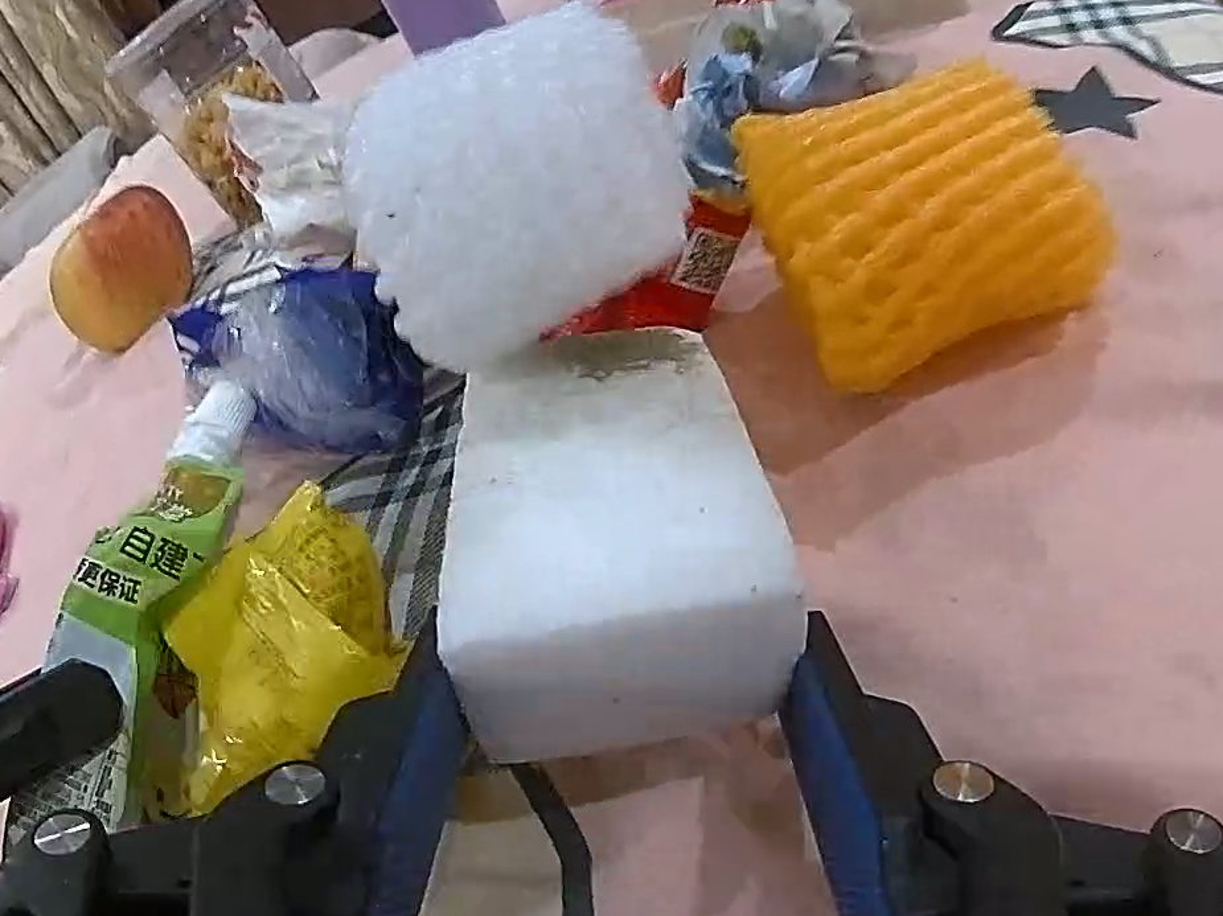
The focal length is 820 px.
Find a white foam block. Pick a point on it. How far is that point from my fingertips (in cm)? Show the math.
Where the fingertips would meet: at (627, 643), depth ≈ 12.9 cm
White foam block: at (620, 582), depth ≈ 10.0 cm
Ahead = object depth − fingertip depth = 10.0 − 12.9 = -2.9 cm
Right of the fingertips ≈ -0.1 cm
Down from the fingertips ≈ -1.6 cm
Straight-line distance = √(ahead² + right² + down²) = √((-2.9)² + (-0.1)² + (-1.6)²) = 3.3 cm
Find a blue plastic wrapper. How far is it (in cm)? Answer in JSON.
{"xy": [306, 343], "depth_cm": 20.1}
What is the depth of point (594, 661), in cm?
10.0
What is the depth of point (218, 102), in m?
0.42
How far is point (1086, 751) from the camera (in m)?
0.10
